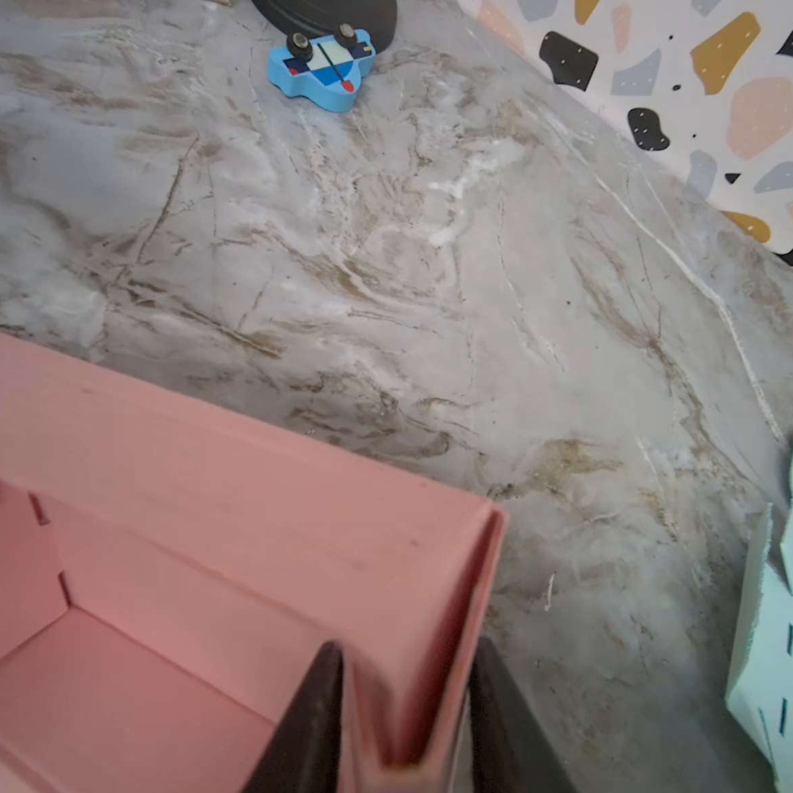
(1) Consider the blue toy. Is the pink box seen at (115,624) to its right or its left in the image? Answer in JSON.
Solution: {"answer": "left"}
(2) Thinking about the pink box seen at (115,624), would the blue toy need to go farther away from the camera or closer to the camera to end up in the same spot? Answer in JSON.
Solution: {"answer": "closer"}
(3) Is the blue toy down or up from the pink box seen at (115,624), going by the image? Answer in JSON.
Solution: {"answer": "up"}
